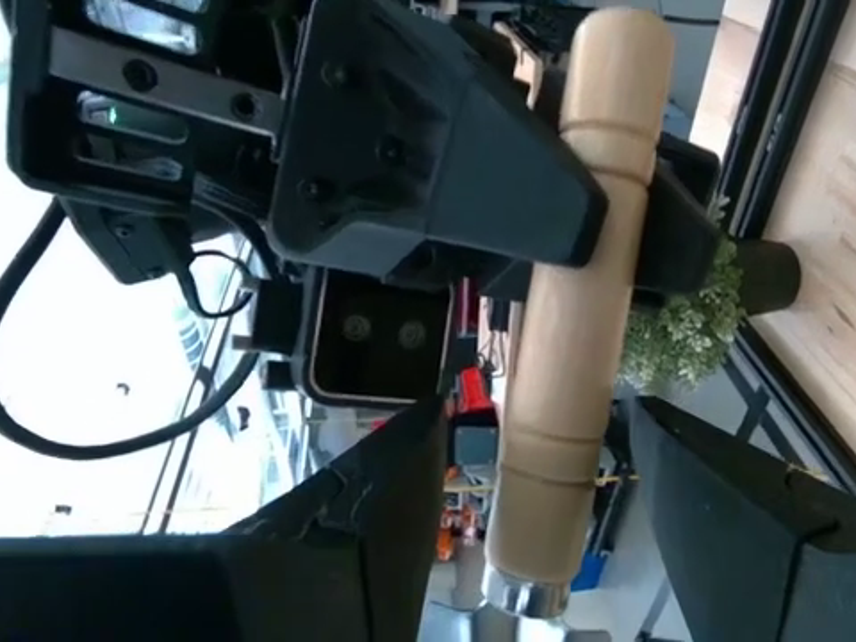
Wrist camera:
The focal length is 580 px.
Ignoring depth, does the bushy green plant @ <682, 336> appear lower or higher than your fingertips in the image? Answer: higher
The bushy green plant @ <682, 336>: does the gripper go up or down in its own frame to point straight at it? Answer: down
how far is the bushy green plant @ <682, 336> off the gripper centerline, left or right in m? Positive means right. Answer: 0.142
